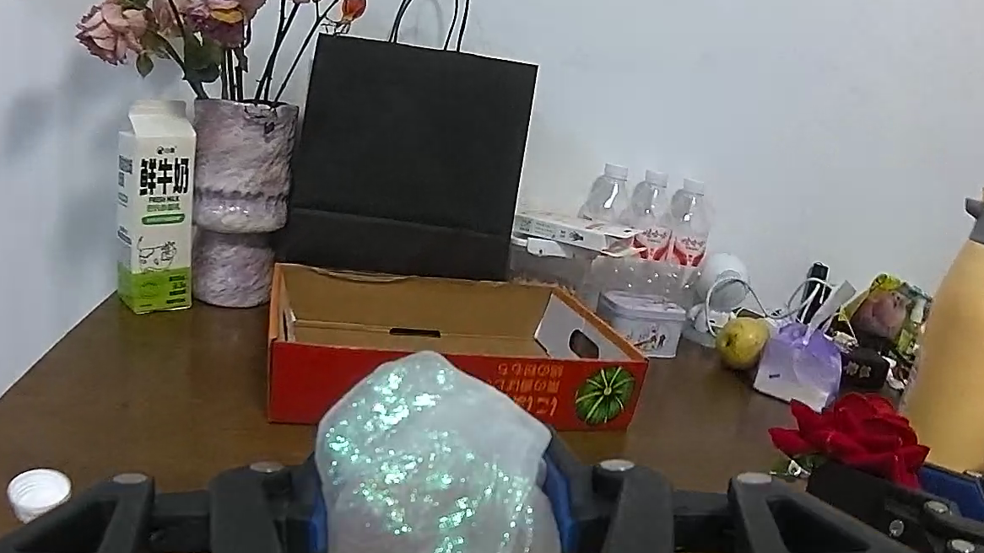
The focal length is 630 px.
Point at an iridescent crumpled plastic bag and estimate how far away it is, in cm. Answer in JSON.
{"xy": [435, 486], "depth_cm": 11.5}
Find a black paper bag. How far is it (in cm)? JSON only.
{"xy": [410, 162], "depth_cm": 70.9}
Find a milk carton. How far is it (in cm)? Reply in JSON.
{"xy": [157, 221], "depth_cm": 64.2}
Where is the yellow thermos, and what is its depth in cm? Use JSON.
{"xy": [980, 339], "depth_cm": 48.7}
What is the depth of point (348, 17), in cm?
55.3
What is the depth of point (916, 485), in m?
0.15
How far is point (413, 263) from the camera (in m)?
0.74
